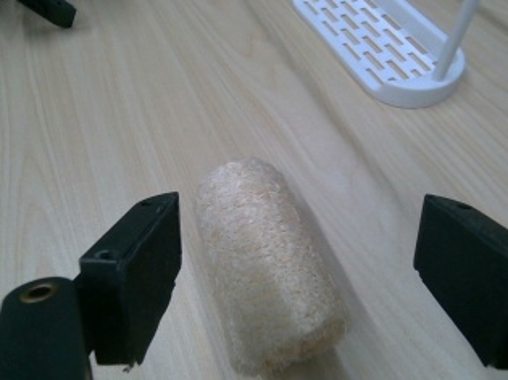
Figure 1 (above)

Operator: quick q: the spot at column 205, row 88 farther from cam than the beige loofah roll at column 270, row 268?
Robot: Yes
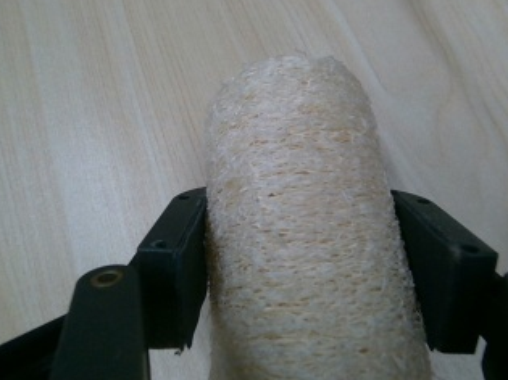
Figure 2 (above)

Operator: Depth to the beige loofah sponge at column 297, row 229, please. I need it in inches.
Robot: 2.4 inches
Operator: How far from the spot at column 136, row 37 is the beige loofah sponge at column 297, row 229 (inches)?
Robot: 4.8 inches
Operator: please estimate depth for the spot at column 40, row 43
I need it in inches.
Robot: 5.7 inches
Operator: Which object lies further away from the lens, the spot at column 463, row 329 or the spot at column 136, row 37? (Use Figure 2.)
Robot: The spot at column 136, row 37
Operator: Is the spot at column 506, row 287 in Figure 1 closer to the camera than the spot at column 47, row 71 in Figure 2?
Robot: Yes
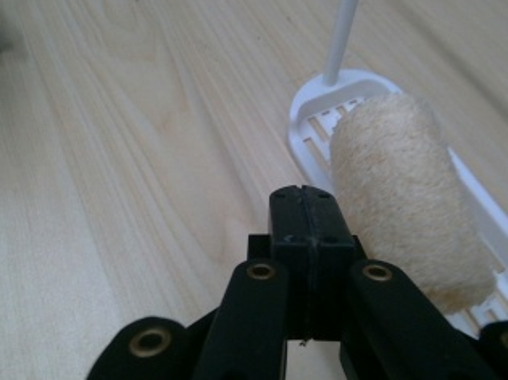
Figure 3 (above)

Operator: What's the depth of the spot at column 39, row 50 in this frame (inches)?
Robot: 8.7 inches
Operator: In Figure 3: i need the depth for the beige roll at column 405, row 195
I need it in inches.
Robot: 4.6 inches
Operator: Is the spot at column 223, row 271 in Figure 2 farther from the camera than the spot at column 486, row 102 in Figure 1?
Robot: No
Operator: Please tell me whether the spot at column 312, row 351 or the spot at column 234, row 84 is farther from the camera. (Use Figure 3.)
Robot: The spot at column 234, row 84
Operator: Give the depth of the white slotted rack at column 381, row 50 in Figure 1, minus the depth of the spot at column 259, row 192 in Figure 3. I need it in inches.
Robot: 3.0 inches
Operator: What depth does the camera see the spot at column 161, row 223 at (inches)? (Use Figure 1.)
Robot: 3.3 inches
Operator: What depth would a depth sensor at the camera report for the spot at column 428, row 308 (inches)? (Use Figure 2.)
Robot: 2.7 inches
